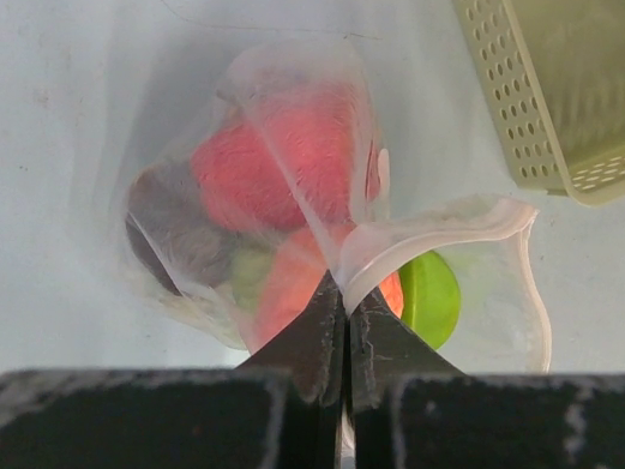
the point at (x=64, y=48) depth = 35.1 centimetres
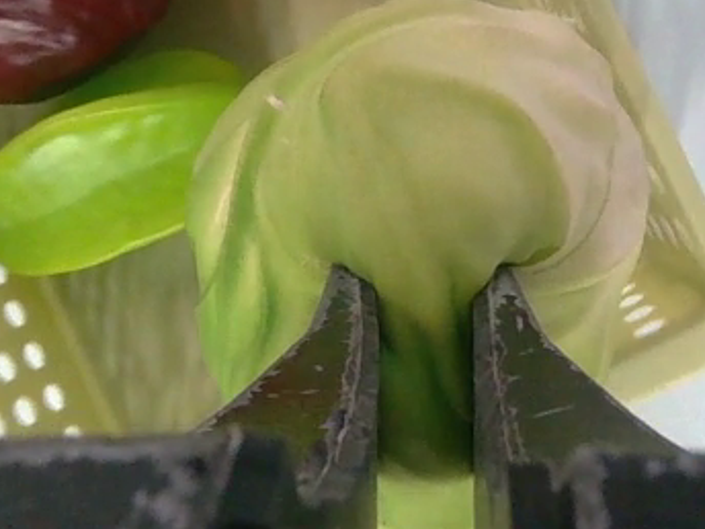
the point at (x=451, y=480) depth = 13.4 centimetres
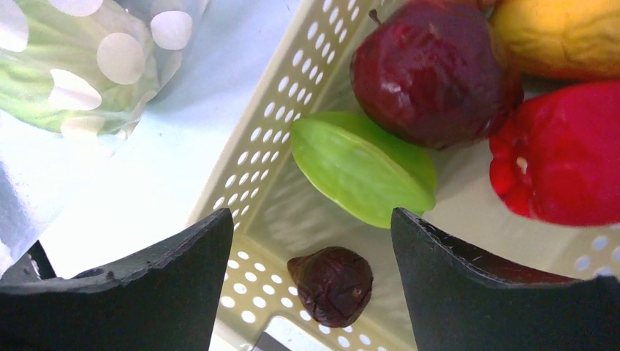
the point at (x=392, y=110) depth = 16.1 centimetres
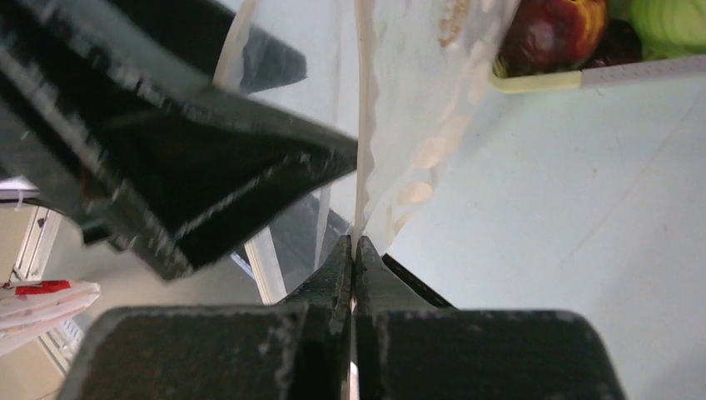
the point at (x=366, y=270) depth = 10.1 centimetres
